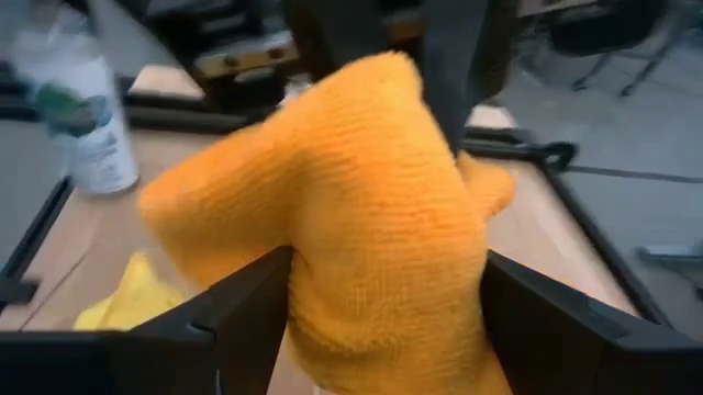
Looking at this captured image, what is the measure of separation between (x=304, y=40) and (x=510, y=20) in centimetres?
6.7

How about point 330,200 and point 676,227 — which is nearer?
point 330,200

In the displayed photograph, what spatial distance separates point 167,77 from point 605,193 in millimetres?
2353

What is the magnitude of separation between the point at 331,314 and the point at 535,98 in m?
3.17

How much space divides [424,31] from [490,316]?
0.08m

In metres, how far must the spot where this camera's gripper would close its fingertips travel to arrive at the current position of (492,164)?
0.59

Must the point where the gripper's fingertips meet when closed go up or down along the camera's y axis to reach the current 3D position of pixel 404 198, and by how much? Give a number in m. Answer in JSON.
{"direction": "up", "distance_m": 0.019}

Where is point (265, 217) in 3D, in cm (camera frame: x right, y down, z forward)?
(-2.4, 0.5, 9.4)

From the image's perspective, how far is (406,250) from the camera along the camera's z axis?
0.08 m

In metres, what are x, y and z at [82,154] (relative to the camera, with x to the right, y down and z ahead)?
(-0.284, -0.046, 0.368)

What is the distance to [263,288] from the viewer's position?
79mm

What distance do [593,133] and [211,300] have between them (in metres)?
3.10

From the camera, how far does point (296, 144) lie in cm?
8.3

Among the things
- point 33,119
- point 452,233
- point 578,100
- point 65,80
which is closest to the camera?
point 452,233

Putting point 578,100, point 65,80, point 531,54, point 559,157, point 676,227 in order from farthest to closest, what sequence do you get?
point 531,54 → point 578,100 → point 676,227 → point 559,157 → point 65,80

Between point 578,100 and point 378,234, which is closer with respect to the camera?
point 378,234

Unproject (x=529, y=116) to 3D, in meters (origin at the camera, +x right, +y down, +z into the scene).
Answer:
(1.272, -0.593, 2.567)

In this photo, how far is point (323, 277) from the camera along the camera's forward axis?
0.294 feet

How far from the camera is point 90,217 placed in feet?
1.32

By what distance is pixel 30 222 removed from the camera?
383 mm

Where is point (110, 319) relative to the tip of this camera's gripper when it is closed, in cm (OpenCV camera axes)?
(-17.9, 6.5, 13.3)

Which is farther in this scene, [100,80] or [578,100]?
[578,100]

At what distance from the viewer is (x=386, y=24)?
110mm

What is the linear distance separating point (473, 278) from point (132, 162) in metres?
0.45

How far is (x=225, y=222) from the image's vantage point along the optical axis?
0.10m

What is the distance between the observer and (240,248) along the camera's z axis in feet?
0.34

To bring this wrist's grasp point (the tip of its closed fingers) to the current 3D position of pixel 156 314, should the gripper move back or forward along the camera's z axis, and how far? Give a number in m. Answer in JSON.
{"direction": "forward", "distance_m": 0.153}
